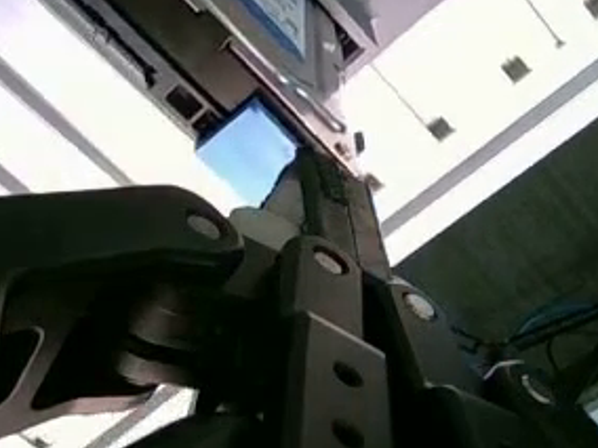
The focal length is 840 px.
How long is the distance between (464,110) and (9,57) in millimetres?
194

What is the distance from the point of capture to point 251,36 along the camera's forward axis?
7.84 inches

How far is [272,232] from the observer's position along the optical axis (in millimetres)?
139

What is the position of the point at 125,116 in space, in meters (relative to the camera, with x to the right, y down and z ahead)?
(-0.076, -0.047, 0.363)

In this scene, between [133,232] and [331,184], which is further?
[331,184]

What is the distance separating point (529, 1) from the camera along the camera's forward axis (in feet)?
1.120

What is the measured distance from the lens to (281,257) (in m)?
0.125

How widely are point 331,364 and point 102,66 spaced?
28.1cm

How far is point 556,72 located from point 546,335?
104.6 centimetres

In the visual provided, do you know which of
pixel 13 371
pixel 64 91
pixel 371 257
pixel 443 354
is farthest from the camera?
pixel 64 91

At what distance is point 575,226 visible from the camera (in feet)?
4.372

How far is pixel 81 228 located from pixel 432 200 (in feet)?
0.964

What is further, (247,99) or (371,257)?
(247,99)

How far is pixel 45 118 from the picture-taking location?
36.1 centimetres

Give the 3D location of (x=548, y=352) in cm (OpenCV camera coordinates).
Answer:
(40.8, 21.1, 137.6)

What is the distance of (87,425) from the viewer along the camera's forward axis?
17.81 inches

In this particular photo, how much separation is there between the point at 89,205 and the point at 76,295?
14 mm

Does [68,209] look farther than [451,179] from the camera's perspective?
No

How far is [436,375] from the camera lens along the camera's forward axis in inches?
4.42

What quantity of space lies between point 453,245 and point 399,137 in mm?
1001

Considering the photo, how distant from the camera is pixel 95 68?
0.351 metres

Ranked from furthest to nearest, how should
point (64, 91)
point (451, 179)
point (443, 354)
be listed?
point (451, 179)
point (64, 91)
point (443, 354)

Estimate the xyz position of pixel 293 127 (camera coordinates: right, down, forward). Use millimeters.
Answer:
(-1, -23, 197)
